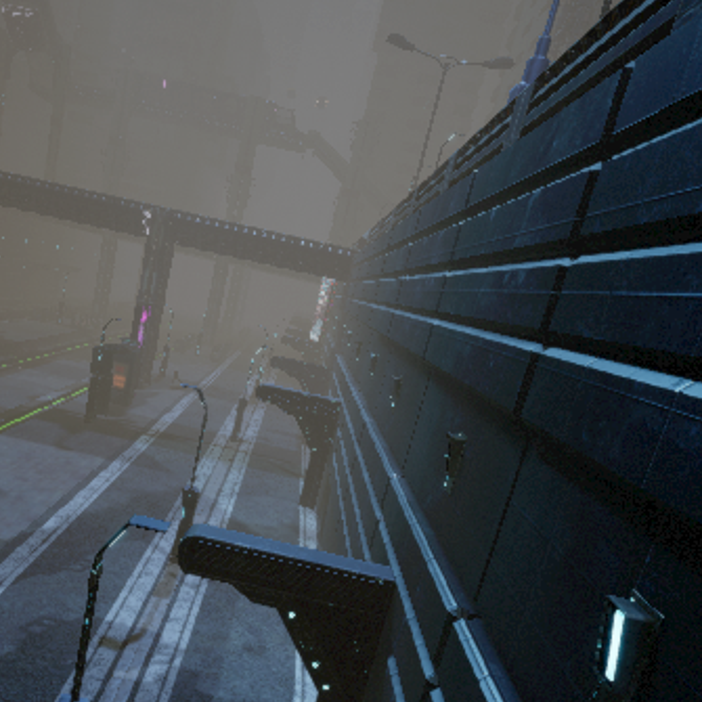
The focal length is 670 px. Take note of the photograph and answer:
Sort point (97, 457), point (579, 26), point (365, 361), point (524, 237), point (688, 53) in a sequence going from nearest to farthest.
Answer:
1. point (688, 53)
2. point (524, 237)
3. point (365, 361)
4. point (97, 457)
5. point (579, 26)

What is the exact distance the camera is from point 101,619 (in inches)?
615

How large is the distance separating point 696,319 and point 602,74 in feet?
19.3

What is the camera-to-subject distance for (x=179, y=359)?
2530 inches

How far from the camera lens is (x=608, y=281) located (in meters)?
6.35

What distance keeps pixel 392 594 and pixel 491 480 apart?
11.3 feet

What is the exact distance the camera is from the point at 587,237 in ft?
23.6

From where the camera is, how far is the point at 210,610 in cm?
1760

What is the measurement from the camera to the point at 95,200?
43384 millimetres

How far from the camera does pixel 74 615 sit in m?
15.5

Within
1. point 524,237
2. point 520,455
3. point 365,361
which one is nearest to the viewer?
point 520,455

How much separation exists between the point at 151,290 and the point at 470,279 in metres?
36.7

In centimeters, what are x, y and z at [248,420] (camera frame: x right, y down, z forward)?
(-699, 473, 4408)

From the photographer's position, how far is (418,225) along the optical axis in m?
19.1

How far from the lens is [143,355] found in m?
45.0

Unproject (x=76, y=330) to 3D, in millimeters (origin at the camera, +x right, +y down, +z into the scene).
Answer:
(-28716, -2108, 67590)

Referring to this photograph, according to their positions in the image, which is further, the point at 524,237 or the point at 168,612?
the point at 168,612

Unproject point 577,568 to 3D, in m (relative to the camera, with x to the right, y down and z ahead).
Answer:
(1.87, 1.86, 5.75)

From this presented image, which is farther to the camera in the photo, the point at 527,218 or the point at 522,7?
the point at 522,7

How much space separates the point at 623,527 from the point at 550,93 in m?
8.63

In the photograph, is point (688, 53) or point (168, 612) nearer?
point (688, 53)

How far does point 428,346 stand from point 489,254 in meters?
2.98

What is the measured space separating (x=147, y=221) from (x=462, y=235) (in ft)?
119
